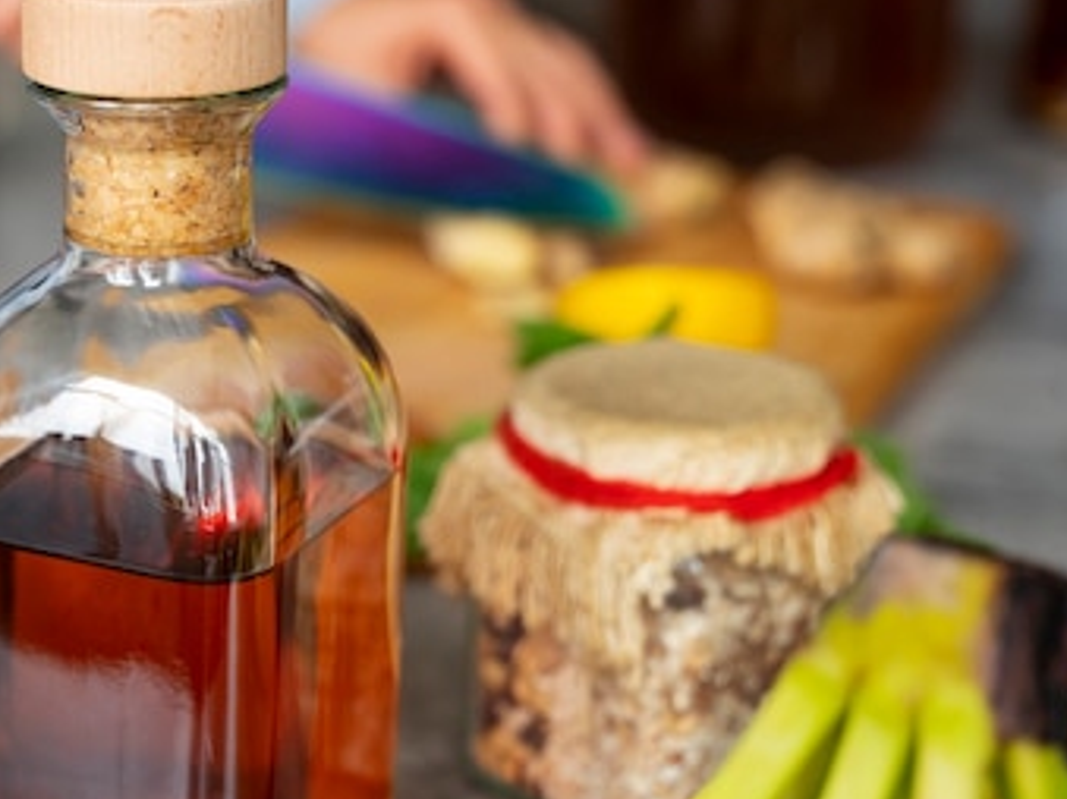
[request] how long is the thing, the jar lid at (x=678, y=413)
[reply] 7.1 centimetres
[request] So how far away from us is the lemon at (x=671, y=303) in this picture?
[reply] 96.3 centimetres
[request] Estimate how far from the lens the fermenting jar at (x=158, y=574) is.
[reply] 72.3 centimetres
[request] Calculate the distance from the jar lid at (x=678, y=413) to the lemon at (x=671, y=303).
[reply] 15.6 centimetres
